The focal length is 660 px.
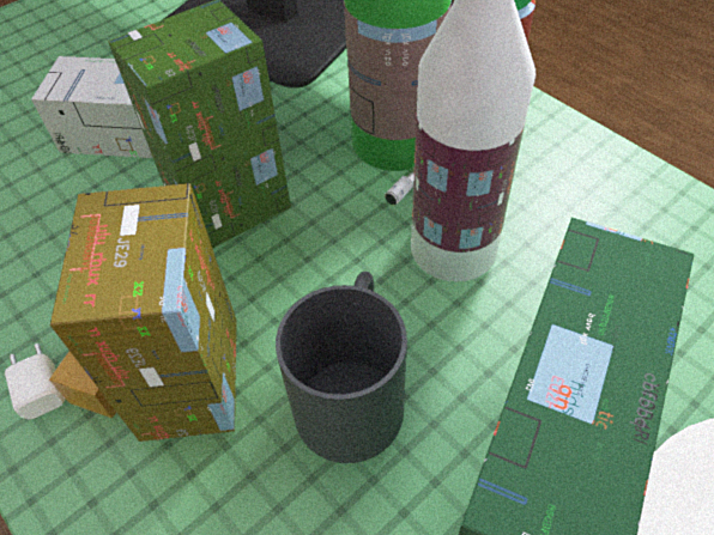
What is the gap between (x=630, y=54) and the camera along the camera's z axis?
2.050m

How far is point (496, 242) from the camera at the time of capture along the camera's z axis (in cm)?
53.9

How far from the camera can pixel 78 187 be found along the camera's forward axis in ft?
2.106

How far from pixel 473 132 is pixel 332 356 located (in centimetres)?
19.5

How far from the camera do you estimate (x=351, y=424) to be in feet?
1.360

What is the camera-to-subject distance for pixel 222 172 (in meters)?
0.535

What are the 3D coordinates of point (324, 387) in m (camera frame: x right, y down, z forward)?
(-0.025, 0.090, 0.500)

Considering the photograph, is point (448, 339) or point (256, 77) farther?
point (448, 339)

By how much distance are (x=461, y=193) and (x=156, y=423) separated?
0.268 m

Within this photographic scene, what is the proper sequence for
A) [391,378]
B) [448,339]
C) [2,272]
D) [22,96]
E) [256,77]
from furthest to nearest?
[22,96], [2,272], [448,339], [256,77], [391,378]

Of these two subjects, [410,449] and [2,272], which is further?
[2,272]

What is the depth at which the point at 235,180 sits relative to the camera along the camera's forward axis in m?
0.549

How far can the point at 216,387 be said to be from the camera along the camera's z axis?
43.3cm

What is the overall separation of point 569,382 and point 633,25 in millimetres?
2187

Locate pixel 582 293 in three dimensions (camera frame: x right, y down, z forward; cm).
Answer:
(10.9, 1.3, 31.8)

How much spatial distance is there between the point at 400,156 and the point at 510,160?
178 mm

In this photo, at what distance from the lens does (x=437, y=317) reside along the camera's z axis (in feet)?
1.763
